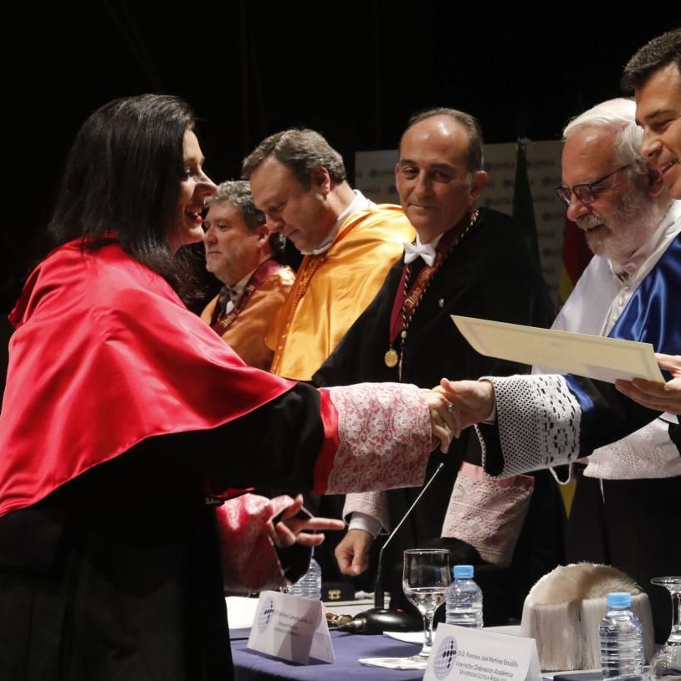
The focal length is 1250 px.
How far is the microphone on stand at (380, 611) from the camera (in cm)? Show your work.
Opposite edges: (443, 462), (351, 632)
Actual size ≈ 41.9 cm
Size in the image = √((443 - 351)² + (632 - 462)²) = 193 px
Distance = focal length · actual size / size in the image = 1250 · 41.9 / 193 = 271.4 cm
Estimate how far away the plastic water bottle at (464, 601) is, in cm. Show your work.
Opposite edges: (464, 565), (464, 627)
Actual size ≈ 11.9 cm
Size in the image = 627 - 565 = 62 px
Distance = focal length · actual size / size in the image = 1250 · 11.9 / 62 = 239.9 cm
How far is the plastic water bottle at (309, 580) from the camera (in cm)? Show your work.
Opposite edges: (312, 558), (312, 600)
Actual size ≈ 10.4 cm
Size in the image = 600 - 558 = 42 px
Distance = focal length · actual size / size in the image = 1250 · 10.4 / 42 = 309.5 cm
